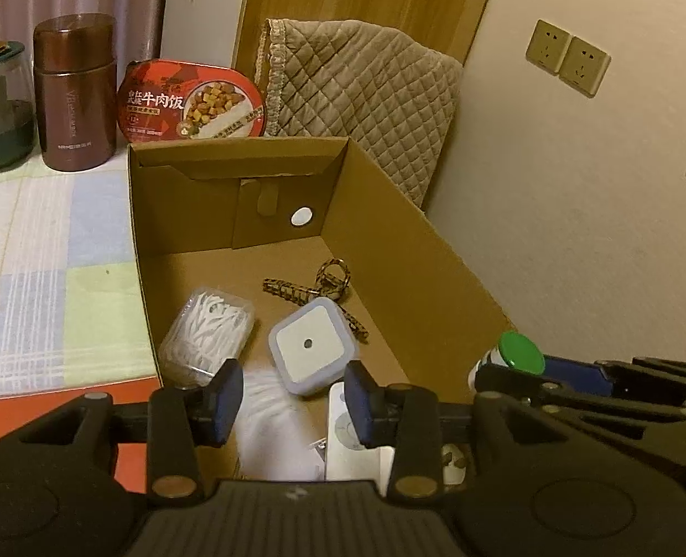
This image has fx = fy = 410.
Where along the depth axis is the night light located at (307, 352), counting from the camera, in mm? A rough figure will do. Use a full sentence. The camera sees the night light located at (307, 352) at a depth of 315 millimeters.
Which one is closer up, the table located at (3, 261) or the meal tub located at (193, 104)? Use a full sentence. Between the table located at (3, 261) and the meal tub located at (193, 104), the one more in the foreground is the table.
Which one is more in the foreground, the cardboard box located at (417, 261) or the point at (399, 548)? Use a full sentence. Of the cardboard box located at (417, 261) and the point at (399, 548), the lower depth value goes to the point at (399, 548).
